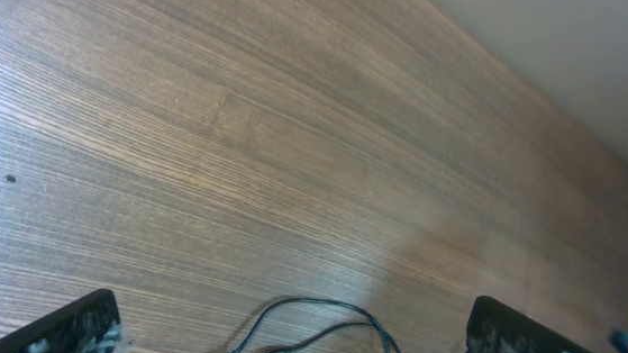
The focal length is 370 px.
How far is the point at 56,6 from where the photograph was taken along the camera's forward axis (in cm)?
27.5

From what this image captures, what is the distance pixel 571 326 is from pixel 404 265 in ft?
1.148

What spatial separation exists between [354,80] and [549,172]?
16.12 inches

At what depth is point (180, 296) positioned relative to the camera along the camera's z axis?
27.9 centimetres

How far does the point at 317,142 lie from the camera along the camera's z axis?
38.0 cm

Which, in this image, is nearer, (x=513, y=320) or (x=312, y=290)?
(x=513, y=320)

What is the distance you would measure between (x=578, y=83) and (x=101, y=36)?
715 millimetres

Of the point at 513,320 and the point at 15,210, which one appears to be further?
the point at 15,210

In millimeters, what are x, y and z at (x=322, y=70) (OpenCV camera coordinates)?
(9, -117, 404)

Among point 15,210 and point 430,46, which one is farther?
point 430,46

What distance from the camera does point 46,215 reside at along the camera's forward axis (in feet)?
0.799

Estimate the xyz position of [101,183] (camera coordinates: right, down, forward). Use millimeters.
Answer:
(-160, 5, 266)

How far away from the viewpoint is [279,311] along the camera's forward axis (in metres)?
0.319

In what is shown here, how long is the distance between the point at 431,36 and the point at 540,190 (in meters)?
0.303

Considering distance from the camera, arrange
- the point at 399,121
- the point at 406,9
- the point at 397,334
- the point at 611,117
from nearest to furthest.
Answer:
1. the point at 397,334
2. the point at 399,121
3. the point at 406,9
4. the point at 611,117

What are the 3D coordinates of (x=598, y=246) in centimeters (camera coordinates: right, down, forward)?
(50.0, 12.4, 65.6)

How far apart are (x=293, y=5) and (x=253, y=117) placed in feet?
0.484

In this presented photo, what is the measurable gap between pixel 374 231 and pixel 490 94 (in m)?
0.327

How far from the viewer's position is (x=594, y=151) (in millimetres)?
724

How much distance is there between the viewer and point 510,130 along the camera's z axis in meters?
0.581

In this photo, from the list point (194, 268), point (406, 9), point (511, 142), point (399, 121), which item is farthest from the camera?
point (511, 142)

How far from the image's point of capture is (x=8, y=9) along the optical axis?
0.844 feet

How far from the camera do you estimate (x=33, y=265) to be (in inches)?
9.20
